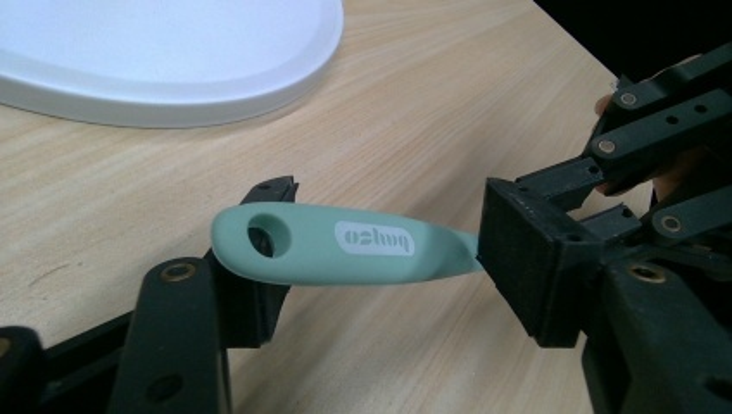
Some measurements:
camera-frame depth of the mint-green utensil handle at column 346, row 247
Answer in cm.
Close to 8.0 cm.

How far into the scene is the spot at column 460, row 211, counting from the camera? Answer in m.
0.187 m.

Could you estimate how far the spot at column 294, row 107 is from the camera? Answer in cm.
17.2 cm.

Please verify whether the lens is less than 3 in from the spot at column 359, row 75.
nope

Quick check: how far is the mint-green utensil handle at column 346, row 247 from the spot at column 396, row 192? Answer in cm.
Straight line: 9.7 cm.

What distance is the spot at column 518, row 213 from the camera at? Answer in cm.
Close to 8.5 cm.

